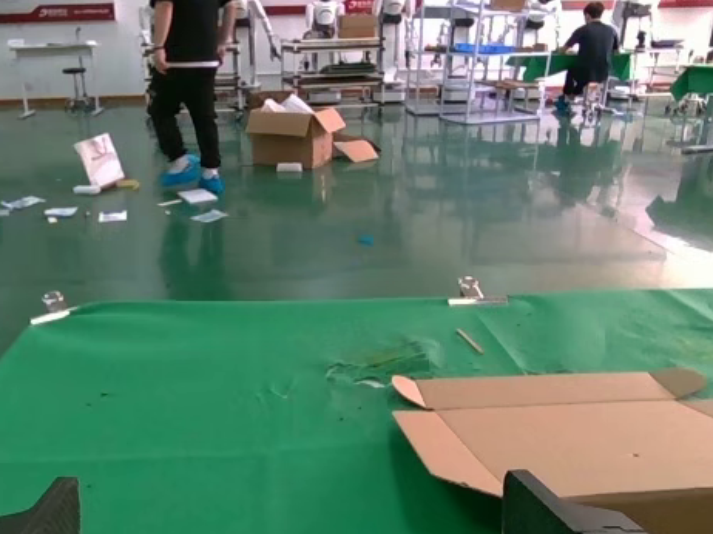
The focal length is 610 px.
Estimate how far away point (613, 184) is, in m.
3.688
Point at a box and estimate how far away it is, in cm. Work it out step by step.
Location: (283, 136)
Edge pixels: (252, 139), (332, 137)
Size in pixels = sqrt((332 - 252)^2 + (139 - 137)^2) = 80 px
Physical size ≈ 54.6 cm
Distance from the camera = focal length * physical size / size in pixels = 610 * 54.6 / 80 = 416.3 cm
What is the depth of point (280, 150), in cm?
407.5
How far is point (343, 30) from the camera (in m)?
5.263
